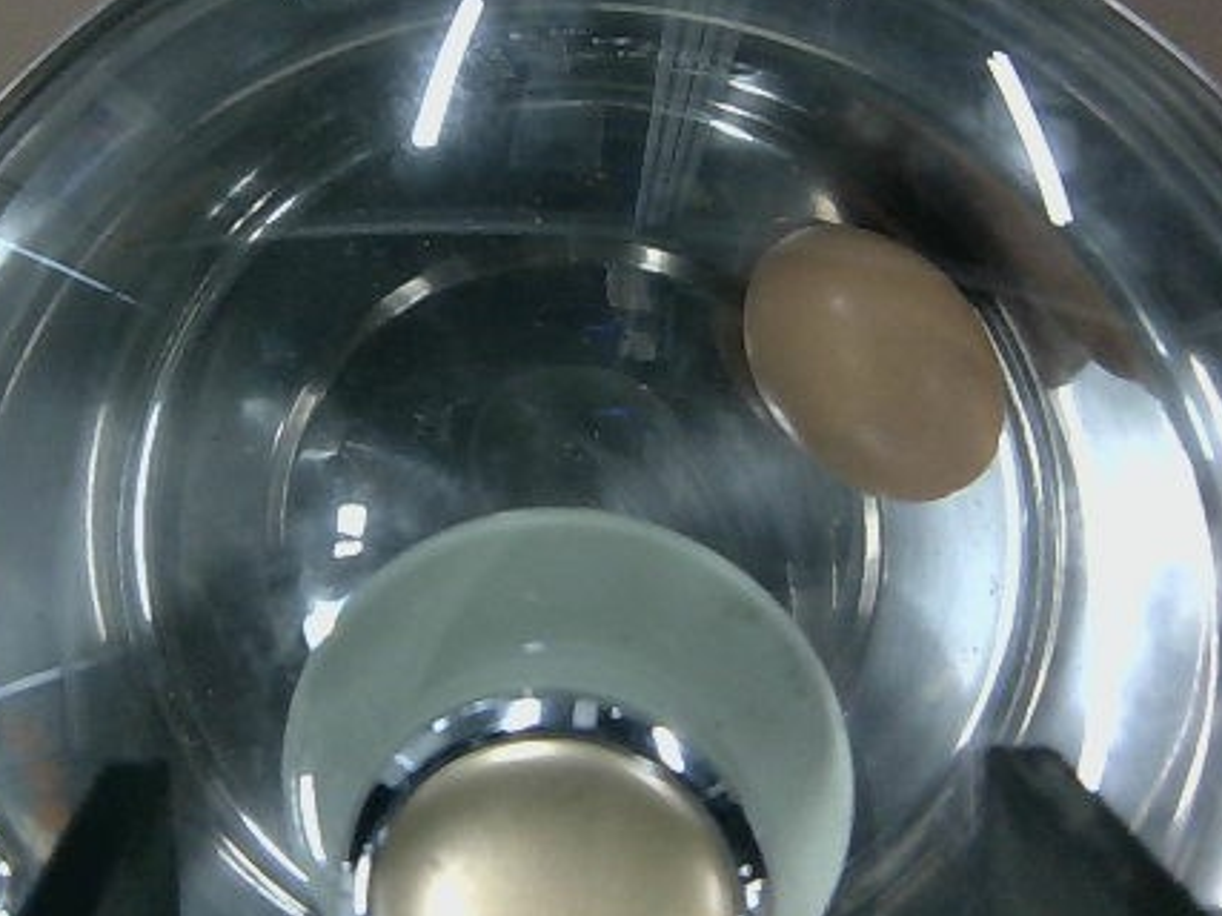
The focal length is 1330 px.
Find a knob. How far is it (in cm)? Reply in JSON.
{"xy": [550, 894], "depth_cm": 13.7}
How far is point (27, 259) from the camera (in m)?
0.211
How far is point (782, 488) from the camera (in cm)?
28.5
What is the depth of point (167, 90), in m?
0.209
